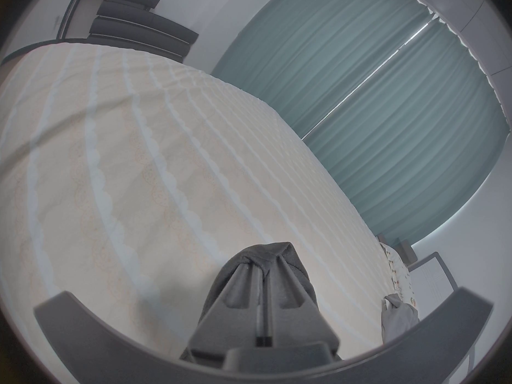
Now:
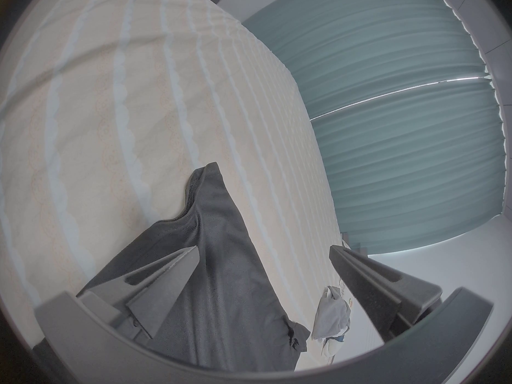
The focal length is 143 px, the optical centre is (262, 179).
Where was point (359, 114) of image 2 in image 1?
[344, 115]
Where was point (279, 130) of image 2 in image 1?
[272, 156]
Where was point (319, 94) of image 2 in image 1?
[300, 113]
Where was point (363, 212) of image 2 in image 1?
[388, 206]
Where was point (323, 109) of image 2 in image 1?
[309, 125]
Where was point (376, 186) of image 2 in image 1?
[390, 175]
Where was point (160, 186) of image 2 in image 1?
[147, 248]
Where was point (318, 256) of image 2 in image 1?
[364, 272]
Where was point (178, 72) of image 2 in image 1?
[151, 127]
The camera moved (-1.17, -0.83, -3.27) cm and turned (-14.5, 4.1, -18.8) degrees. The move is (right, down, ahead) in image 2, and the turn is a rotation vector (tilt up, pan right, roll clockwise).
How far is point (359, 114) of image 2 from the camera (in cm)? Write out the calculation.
Same point in image 1: (344, 115)
Lens distortion: too large to triangulate
Estimated depth: about 110.8 cm
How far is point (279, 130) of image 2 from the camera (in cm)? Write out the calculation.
Same point in image 1: (272, 156)
Lens distortion: small
Corrected for the turn = (272, 156) rotated by (14.5, -4.1, 18.8) degrees = (276, 121)
Shift in y = 121 - 130 = -9 px, too small to triangulate
Estimated depth: about 42.7 cm
